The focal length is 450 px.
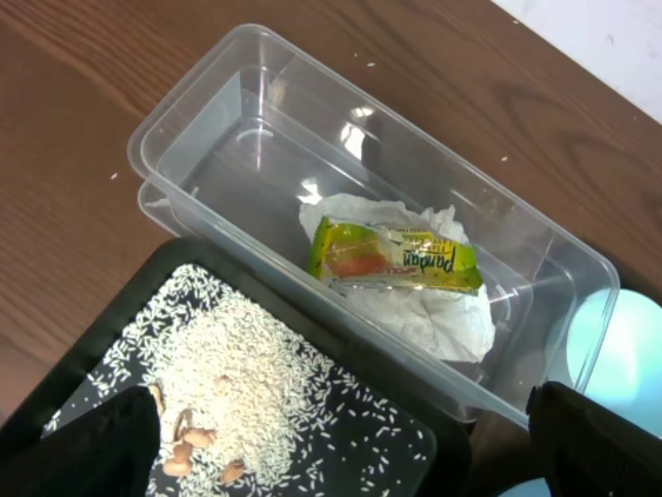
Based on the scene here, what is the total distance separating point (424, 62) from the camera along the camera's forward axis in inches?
18.05

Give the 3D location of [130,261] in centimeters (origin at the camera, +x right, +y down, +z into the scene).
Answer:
(-15.5, 1.0, 34.9)

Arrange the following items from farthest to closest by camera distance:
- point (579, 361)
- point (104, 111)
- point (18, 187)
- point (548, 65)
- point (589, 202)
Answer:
point (548, 65) > point (589, 202) > point (104, 111) > point (18, 187) > point (579, 361)

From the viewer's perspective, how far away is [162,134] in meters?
0.28

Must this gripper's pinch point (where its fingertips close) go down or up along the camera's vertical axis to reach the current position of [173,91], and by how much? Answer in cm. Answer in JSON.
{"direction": "up", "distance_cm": 13.2}

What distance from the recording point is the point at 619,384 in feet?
1.29

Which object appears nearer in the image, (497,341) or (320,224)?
(320,224)

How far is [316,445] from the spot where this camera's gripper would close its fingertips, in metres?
0.27

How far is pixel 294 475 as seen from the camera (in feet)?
1.08

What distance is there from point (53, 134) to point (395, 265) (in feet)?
0.96

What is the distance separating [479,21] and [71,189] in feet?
1.45

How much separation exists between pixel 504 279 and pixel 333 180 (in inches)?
7.00

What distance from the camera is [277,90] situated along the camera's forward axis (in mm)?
354

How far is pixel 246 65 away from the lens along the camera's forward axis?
1.069ft

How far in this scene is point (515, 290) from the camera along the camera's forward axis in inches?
15.76

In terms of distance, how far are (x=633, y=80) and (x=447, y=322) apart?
369mm

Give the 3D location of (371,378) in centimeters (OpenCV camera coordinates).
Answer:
(3.3, 10.4, 35.7)

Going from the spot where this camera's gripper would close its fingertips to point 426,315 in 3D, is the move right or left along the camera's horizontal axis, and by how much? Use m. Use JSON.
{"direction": "right", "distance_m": 0.074}

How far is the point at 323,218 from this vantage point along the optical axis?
1.125ft

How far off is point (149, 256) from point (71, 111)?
142 millimetres

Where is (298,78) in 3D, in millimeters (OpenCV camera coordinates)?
(-23, -124, 326)

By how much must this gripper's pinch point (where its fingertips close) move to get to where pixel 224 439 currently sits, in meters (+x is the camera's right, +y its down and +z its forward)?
(-0.079, 0.105, 0.231)

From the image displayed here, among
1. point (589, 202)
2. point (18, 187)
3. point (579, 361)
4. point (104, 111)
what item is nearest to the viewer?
point (579, 361)

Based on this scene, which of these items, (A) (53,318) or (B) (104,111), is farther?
(B) (104,111)

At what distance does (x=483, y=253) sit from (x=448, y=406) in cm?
13.5

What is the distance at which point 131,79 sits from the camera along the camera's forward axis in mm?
391

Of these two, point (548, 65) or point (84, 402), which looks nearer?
point (84, 402)
